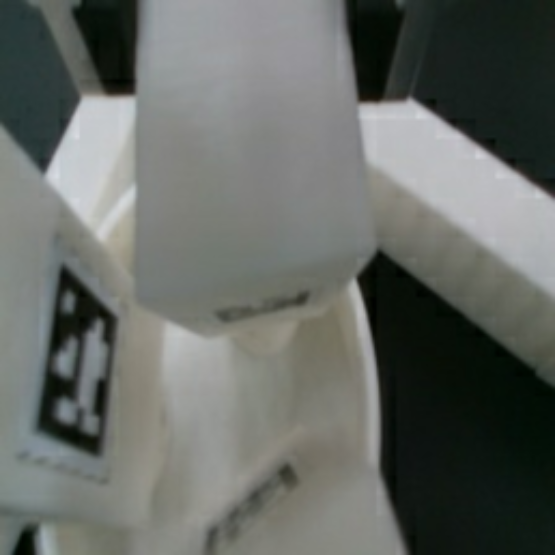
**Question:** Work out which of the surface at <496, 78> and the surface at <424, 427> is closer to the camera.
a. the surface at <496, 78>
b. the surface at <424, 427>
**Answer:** b

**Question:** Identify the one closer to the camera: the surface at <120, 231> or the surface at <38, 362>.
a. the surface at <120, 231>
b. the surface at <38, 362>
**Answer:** b

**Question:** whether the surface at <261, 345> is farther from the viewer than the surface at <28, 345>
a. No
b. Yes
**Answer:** b

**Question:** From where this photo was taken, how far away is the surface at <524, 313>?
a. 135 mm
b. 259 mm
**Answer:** a

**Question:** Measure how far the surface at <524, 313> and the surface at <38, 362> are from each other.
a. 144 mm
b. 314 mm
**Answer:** a

